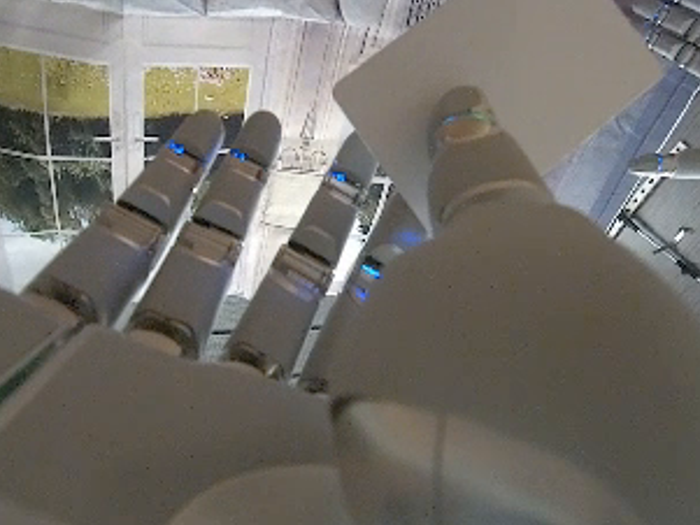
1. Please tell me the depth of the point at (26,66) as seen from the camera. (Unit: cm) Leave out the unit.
61.6
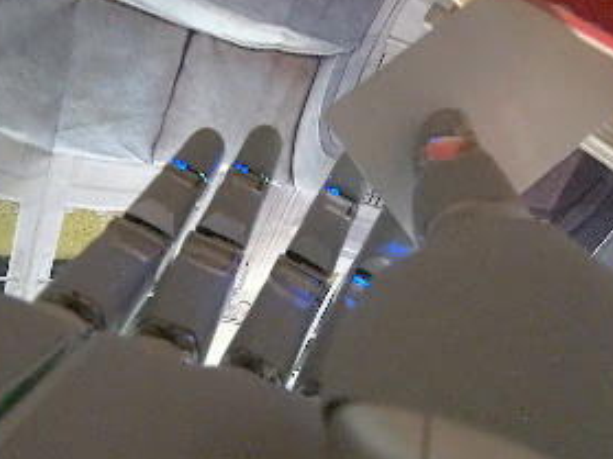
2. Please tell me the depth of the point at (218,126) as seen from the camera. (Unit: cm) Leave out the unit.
59.2
